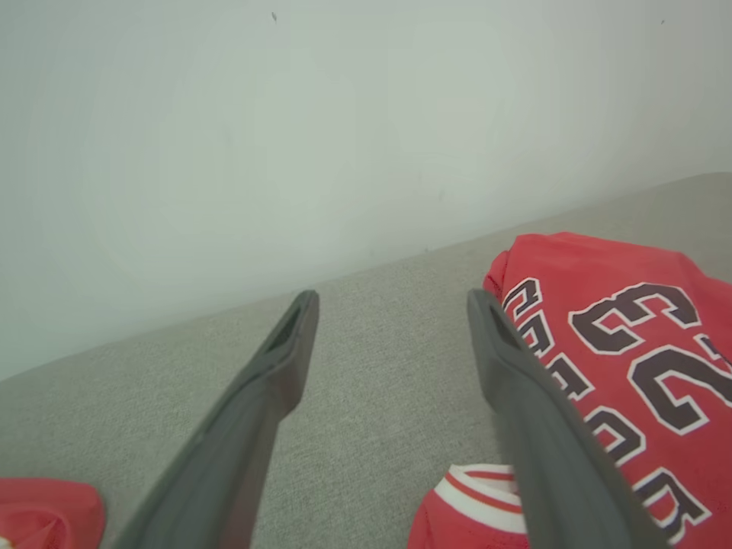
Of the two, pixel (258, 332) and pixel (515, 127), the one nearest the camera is pixel (258, 332).
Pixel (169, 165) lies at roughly 444 mm from the camera.
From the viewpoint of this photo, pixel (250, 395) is 74 mm away.
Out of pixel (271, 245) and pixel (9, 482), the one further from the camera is pixel (271, 245).
